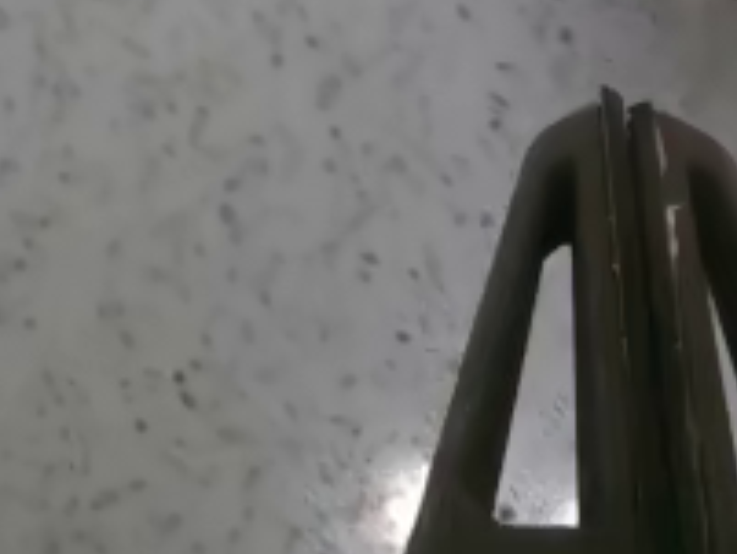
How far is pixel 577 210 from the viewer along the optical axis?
4.13 inches

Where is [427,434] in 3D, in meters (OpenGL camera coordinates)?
(0.013, -0.033, -0.255)

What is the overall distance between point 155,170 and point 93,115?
0.065ft

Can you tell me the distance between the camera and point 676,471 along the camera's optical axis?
0.080 m

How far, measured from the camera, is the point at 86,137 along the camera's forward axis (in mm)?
277

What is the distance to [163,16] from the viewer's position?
26.9cm

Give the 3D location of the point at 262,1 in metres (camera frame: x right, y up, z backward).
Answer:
(-0.022, 0.060, -0.261)

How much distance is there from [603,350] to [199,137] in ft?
0.622

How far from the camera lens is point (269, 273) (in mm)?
264

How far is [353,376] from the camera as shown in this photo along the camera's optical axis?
0.850 ft

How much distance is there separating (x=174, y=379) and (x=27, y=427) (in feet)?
0.127

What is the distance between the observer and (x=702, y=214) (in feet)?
0.350

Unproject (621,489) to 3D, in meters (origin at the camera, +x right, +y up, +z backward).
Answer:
(0.017, -0.014, -0.080)

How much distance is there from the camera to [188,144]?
10.58 inches

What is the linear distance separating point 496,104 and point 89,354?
0.109 meters

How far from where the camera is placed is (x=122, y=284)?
10.86 inches

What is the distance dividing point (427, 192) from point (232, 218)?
0.044m
